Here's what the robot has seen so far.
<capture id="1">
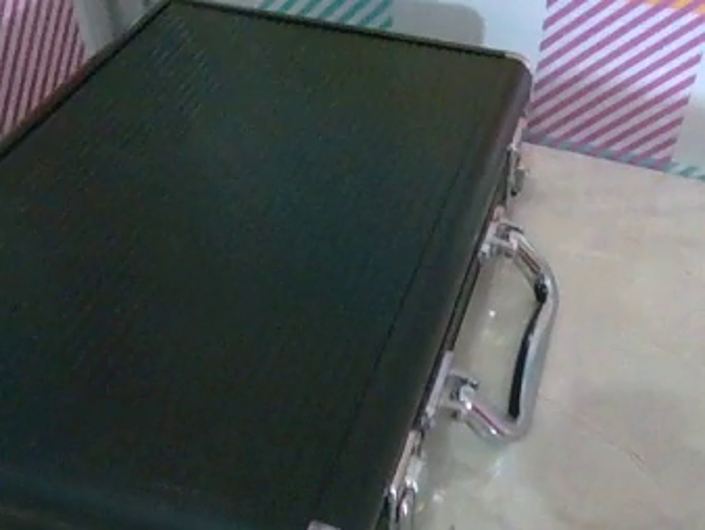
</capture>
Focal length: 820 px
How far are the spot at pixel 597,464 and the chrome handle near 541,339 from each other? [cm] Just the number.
6.3
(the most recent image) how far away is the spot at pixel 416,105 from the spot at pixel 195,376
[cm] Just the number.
17.7
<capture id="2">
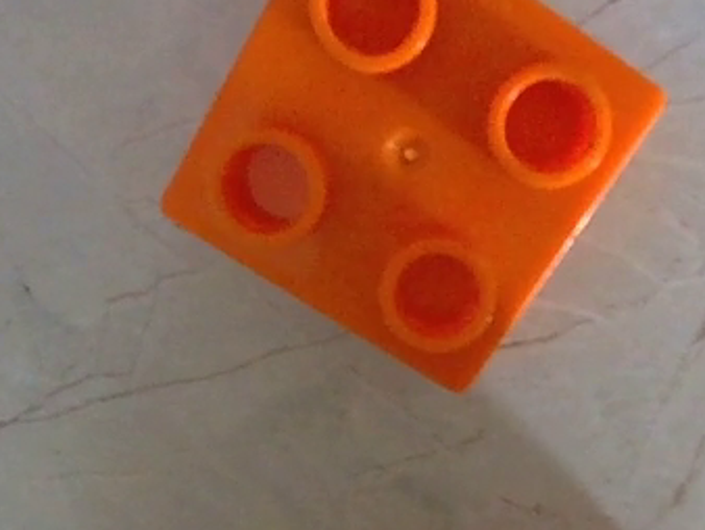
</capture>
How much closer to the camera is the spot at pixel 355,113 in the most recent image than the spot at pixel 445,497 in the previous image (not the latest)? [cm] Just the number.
23.2
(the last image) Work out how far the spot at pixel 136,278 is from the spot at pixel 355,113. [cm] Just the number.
3.0
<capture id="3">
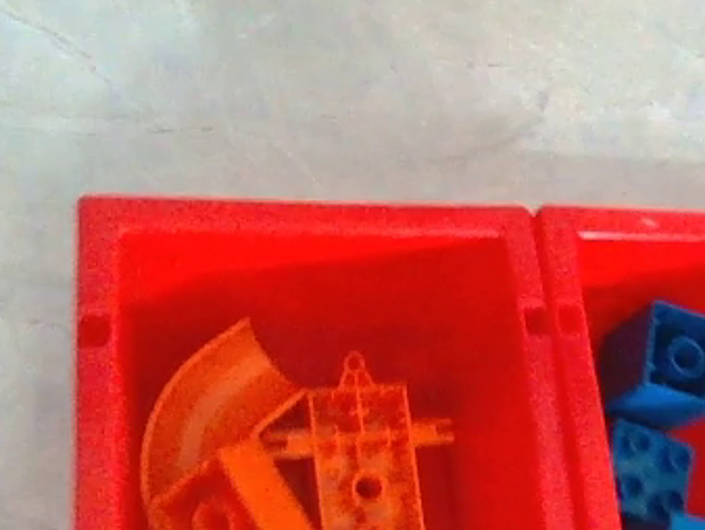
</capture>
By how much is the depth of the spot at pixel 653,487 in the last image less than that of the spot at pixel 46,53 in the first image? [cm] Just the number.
23.2
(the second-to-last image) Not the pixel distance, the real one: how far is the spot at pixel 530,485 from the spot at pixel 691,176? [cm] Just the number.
3.5
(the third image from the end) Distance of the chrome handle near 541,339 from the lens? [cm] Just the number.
34.9
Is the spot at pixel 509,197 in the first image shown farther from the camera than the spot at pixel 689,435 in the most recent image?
Yes.
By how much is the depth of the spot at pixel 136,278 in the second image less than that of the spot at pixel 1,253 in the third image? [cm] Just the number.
19.6
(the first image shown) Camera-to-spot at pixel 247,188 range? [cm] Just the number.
33.3
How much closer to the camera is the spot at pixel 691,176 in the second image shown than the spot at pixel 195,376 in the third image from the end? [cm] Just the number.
18.4
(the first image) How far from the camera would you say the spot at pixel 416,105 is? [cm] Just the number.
37.9
